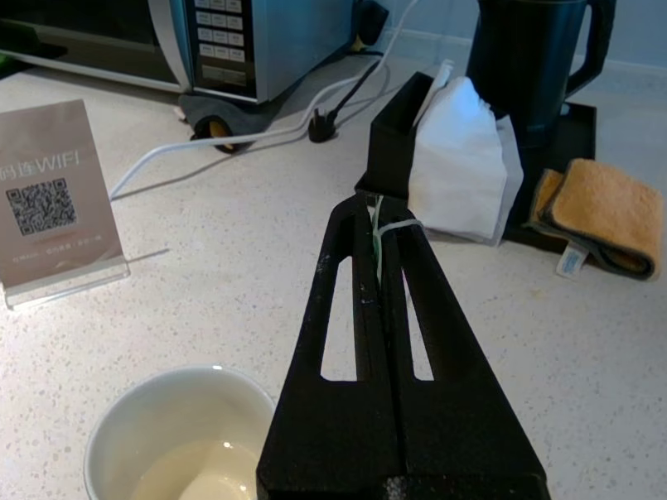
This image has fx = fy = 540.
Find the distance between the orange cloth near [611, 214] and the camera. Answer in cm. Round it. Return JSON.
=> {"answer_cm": 52}
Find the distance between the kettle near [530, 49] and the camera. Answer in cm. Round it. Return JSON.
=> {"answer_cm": 60}
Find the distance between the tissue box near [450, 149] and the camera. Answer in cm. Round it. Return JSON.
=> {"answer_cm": 51}
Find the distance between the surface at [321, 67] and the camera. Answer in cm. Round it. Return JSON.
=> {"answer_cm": 86}
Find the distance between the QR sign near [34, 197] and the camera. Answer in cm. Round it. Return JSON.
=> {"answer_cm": 41}
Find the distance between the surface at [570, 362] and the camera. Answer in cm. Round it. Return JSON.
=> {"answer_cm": 42}
